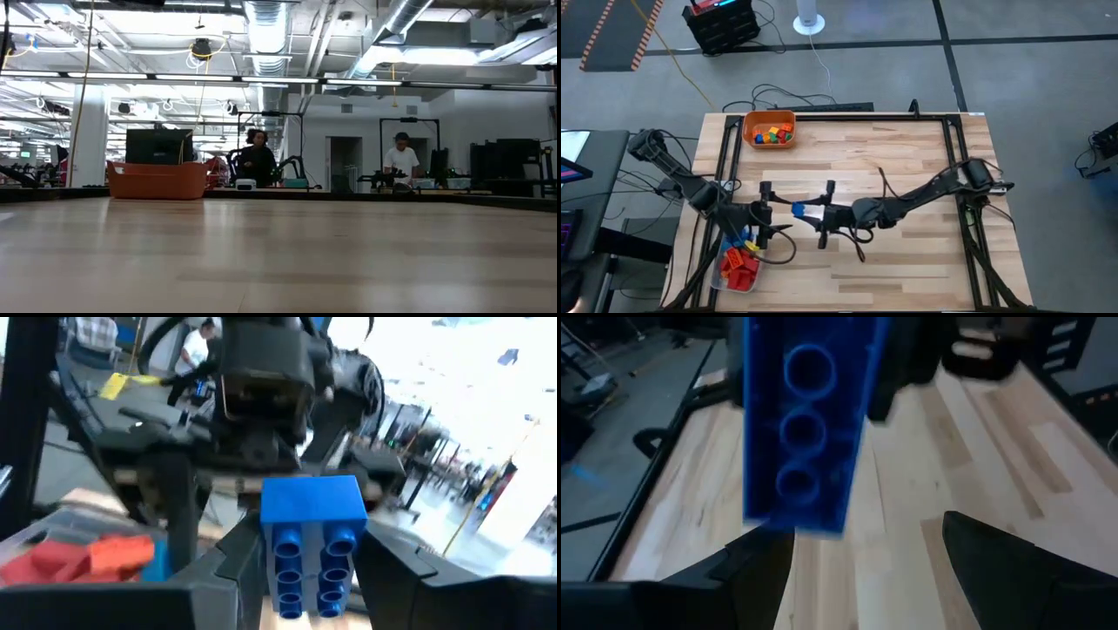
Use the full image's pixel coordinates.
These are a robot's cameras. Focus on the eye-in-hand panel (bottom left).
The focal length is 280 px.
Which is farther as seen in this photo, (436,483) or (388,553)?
(436,483)

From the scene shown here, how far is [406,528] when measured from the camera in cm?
396.9

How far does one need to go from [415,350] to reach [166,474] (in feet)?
16.66

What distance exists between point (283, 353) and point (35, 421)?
352mm

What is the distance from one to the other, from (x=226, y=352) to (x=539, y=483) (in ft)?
18.55

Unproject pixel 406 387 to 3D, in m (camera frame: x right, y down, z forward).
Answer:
(1.975, -1.407, 4.534)

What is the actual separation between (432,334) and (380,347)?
0.74m

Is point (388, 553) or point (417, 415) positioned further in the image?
point (417, 415)

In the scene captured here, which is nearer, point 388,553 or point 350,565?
point 388,553

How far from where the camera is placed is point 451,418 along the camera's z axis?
4.46 metres

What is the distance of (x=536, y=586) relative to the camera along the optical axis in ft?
0.12

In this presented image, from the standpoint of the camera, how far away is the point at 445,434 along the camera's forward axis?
14.778 ft

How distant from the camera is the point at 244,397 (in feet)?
0.52

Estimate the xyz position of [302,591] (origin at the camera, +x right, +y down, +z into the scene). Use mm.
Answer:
(8, 46, 112)

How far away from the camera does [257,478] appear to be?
7.17 inches

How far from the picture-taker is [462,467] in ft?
15.05

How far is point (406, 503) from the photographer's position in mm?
4739
